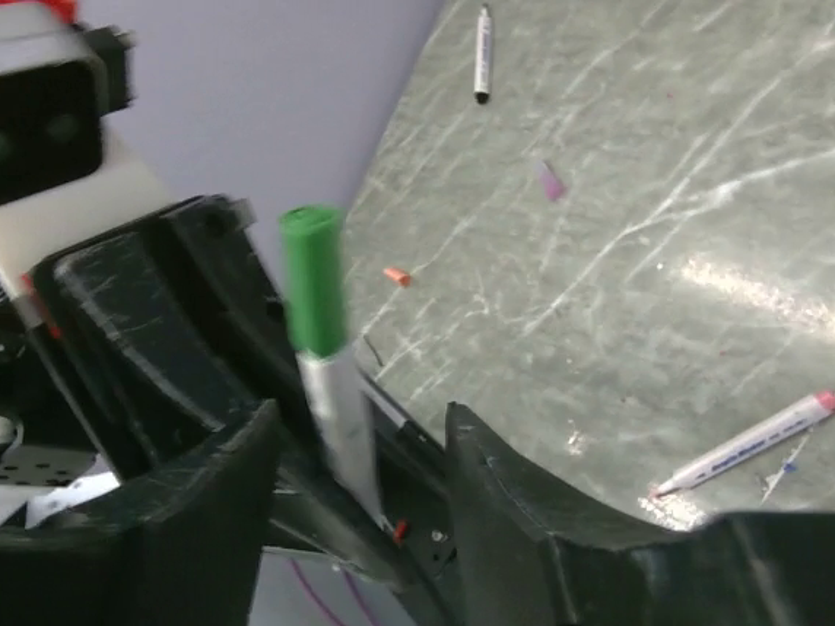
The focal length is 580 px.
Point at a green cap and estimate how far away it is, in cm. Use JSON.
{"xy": [308, 226], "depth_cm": 10.8}
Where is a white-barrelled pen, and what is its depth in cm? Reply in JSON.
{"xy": [483, 25], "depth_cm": 55.8}
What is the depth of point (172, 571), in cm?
7.5
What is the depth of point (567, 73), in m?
0.478
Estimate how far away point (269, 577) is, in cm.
60.6
